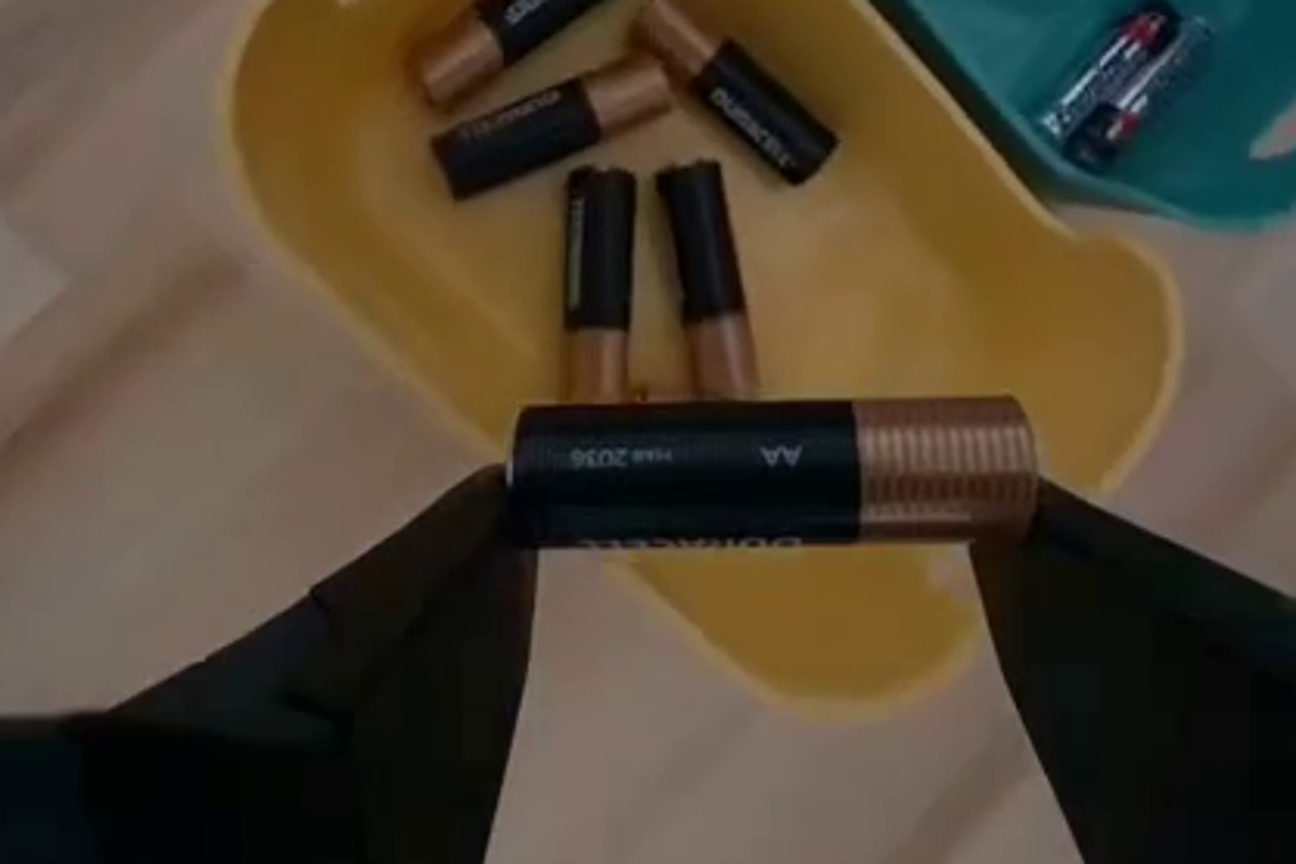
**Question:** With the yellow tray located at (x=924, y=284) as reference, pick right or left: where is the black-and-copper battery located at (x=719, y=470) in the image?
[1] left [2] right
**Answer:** 1

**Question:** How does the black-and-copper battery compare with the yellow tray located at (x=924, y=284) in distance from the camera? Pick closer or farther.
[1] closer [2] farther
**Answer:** 1

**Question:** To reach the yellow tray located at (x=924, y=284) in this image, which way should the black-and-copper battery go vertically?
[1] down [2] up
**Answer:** 2

